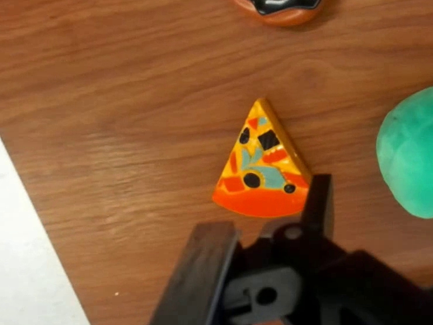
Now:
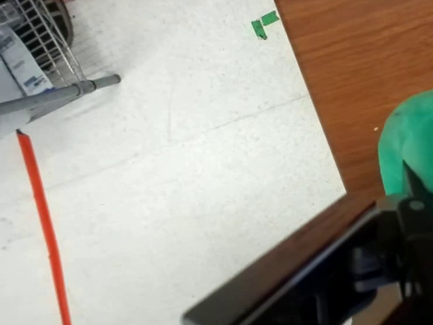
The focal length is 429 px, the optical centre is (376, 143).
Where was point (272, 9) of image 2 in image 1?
hidden
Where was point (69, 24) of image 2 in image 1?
out of view
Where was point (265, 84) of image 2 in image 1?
hidden
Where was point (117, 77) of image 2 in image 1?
out of view
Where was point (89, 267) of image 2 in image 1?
out of view
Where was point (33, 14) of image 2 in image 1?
out of view
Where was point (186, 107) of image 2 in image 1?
hidden
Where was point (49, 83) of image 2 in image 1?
out of view
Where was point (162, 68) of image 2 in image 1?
hidden
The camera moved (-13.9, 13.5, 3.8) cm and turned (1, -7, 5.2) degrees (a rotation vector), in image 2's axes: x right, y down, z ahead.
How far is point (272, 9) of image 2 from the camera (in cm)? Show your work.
Match in image 1: hidden, so can't triangulate
Depth ≈ 100.1 cm
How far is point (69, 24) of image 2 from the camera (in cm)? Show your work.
Match in image 1: out of view, so can't triangulate
Depth ≈ 107.9 cm
